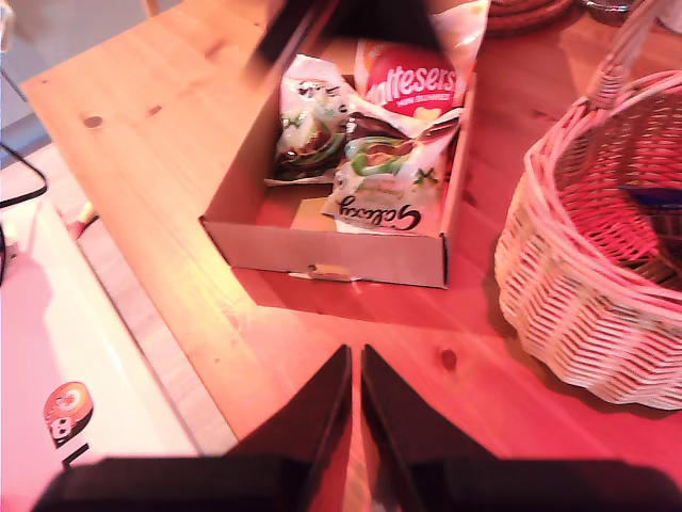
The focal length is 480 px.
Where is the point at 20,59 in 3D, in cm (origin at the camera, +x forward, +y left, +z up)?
(185.3, 126.1, 76.7)

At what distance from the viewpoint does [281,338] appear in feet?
1.265

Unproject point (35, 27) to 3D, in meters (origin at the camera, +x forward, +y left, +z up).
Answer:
(1.816, 1.180, 0.874)

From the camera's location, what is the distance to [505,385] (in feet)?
1.096

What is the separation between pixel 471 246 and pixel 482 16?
0.683ft

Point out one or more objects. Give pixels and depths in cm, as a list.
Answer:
- box (319,250): 37.4 cm

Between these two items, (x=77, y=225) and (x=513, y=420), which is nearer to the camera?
(x=513, y=420)

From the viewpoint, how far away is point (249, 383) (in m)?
0.366

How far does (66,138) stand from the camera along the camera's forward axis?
2.020ft

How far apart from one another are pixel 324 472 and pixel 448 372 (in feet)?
0.906

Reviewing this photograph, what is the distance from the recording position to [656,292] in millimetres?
213

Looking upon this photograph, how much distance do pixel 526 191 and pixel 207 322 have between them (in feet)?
0.898

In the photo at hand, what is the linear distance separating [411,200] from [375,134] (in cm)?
6.8

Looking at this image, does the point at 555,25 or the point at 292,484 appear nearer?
the point at 292,484

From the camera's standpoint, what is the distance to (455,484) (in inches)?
2.10

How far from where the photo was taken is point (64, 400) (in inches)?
14.65

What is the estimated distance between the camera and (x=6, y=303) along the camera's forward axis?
17.49 inches

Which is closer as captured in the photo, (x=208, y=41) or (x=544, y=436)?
(x=544, y=436)
